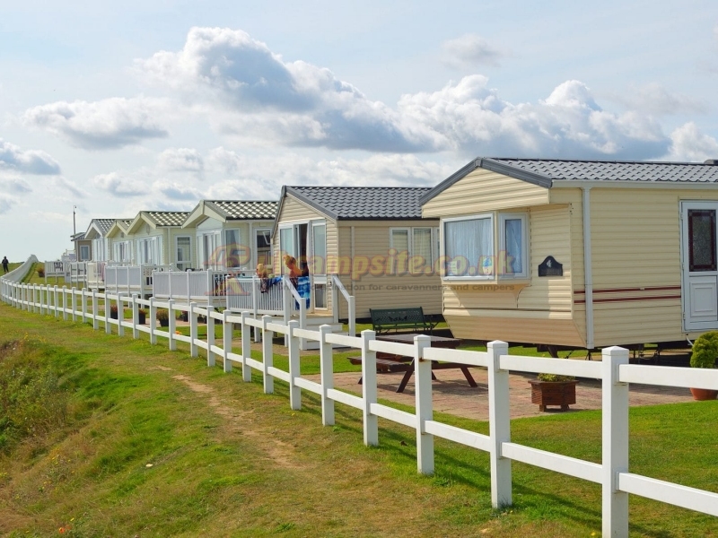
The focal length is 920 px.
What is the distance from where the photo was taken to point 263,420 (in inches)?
415

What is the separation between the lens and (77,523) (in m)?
8.65

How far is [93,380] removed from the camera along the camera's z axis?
50.2 feet

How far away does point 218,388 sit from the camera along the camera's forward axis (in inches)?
512

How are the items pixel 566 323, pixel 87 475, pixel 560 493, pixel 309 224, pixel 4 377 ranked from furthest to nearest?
pixel 309 224 → pixel 4 377 → pixel 566 323 → pixel 87 475 → pixel 560 493

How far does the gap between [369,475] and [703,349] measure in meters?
6.48

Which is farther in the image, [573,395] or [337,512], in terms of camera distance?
[573,395]

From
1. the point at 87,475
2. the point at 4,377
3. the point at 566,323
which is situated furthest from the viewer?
the point at 4,377

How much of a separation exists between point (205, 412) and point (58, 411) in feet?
13.5

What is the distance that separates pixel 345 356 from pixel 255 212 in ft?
40.6

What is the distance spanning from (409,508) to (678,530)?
6.24 ft

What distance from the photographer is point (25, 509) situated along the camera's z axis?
10266 millimetres

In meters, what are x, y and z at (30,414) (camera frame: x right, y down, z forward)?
(-5.38, 2.39, 15.04)

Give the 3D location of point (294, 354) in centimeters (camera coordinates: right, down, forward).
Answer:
(-76, 102, 1093)

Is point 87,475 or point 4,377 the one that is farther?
point 4,377

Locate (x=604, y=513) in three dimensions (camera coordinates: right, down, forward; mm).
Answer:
(1421, 1416, 5324)

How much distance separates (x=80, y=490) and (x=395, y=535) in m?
5.18

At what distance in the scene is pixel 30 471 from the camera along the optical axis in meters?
12.4

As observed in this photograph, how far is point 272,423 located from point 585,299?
20.7 feet

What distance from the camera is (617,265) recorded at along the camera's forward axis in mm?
14695

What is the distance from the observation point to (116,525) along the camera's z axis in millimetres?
7988

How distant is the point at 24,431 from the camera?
14.8 metres

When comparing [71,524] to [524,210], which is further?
[524,210]
